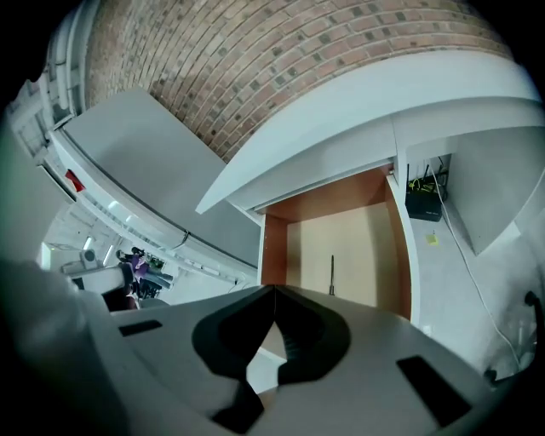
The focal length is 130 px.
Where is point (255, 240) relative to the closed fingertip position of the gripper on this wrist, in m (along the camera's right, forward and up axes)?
(-0.123, 0.703, -0.069)

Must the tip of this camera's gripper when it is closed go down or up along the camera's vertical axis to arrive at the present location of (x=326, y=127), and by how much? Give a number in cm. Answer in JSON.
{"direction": "up", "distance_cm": 12.9}

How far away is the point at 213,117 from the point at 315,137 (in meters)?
0.801

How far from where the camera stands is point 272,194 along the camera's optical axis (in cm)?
23.7

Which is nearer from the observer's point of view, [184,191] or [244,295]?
[244,295]

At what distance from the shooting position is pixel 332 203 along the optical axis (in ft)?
0.874

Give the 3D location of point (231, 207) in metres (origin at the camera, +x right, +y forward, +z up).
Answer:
(-0.256, 0.720, 0.082)

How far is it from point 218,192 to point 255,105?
2.002ft

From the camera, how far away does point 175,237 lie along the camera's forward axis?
44.7 centimetres

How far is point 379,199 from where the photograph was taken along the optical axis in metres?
0.231

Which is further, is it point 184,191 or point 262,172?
point 184,191

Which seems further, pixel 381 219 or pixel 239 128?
pixel 239 128

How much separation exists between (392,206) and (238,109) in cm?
76.4

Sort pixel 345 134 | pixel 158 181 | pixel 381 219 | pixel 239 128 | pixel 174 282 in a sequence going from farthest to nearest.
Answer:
pixel 174 282, pixel 239 128, pixel 158 181, pixel 381 219, pixel 345 134

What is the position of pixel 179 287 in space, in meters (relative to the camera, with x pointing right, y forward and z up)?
(-1.875, 2.001, -1.287)

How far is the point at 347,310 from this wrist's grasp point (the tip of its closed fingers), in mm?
68

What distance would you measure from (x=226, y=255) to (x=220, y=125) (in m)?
0.728

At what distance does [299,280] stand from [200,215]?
519mm

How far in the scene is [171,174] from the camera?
47.7 cm

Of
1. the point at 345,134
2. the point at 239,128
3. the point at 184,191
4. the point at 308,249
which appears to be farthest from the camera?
the point at 239,128

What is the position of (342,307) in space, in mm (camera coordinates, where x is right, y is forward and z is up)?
(40, 62, -51)

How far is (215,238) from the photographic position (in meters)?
0.602

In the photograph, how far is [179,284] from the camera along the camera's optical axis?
2016 millimetres

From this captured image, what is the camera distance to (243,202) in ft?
0.889

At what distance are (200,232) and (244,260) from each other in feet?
0.962

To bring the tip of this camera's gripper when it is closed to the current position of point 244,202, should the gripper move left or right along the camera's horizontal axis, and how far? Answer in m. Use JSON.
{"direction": "left", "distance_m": 0.059}

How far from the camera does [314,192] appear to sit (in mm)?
230
